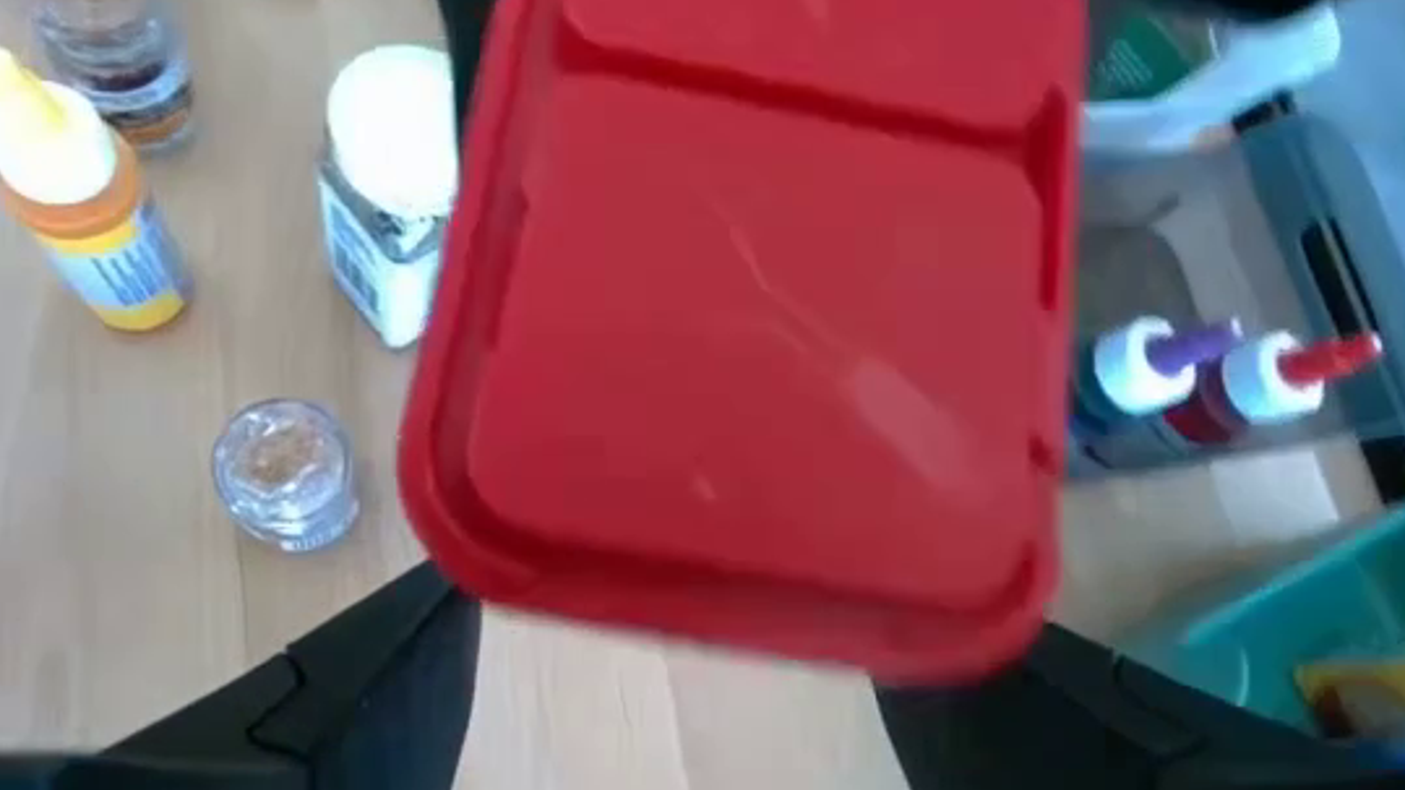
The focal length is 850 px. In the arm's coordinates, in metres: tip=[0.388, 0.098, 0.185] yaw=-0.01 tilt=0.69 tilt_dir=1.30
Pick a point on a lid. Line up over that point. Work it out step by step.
Lid: pixel (551, 564)
Going straight down, the gripper lands at: (682, 583)
Error right in the image ~ -0.024 m
Error up in the image ~ -0.006 m (measured parallel to the ground, though from here the point appears above the landing spot)
Image right, in the arm's axes = (cos(yaw), sin(yaw)) = (cos(-0.01), sin(-0.01)) = (1.000, -0.010)
Image up, in the arm's axes = (-sin(yaw), cos(yaw)) = (0.010, 1.000)
Move = error right * image right + error up * image up = -0.024 * (1.000, -0.010) + (-0.006) * (0.010, 1.000) = (-0.024, -0.006) m
Goal = tip + move = (0.388, 0.098) + (-0.024, -0.006) = (0.364, 0.092) m
Distance to move = sqrt((-0.024)**2 + (-0.006)**2) = 0.025 m
Already lined up (within 0.02 m)? 0.025 >= 0.02, so no
